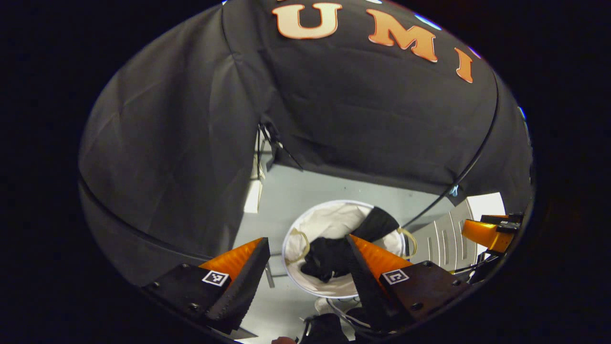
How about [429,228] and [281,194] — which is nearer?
[429,228]

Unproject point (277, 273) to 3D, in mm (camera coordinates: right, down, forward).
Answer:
(-173, 675, 716)

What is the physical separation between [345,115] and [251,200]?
908mm

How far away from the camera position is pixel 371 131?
0.834 meters

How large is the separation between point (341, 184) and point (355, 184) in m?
0.123

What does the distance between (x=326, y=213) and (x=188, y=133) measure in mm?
710

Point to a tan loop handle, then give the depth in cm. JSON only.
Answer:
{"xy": [300, 239], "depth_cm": 47.2}

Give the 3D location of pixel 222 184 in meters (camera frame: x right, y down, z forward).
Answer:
(-0.485, 0.071, 0.785)

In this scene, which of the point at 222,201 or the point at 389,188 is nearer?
the point at 222,201

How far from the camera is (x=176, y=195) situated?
475mm

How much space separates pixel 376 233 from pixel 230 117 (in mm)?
956

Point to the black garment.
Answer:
(334, 255)

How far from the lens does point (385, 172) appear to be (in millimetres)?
1062

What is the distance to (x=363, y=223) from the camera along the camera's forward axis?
49.5cm

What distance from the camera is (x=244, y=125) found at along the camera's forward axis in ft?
2.834

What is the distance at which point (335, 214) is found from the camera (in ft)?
1.848

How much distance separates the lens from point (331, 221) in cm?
58.5

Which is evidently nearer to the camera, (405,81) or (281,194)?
(405,81)

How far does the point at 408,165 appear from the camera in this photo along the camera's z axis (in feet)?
3.034
